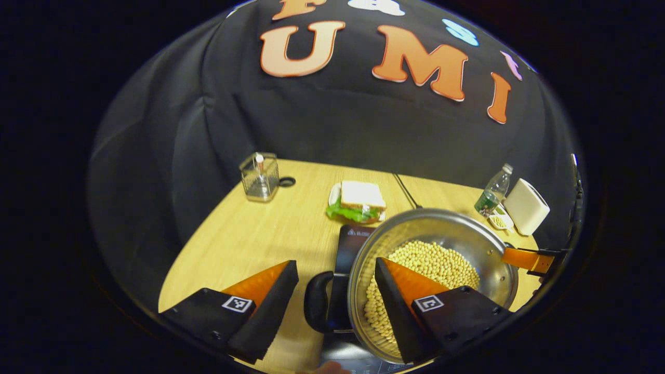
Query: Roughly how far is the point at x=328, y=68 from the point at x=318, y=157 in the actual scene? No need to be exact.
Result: 0.33 m
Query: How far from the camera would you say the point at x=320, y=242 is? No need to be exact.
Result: 0.29 m
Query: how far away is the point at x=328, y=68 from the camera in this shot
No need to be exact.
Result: 0.32 m
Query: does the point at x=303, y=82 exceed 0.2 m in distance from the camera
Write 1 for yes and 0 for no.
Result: 1
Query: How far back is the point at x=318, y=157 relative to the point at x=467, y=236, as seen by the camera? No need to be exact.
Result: 0.35 m
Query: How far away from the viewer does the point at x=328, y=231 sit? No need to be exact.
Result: 0.31 m
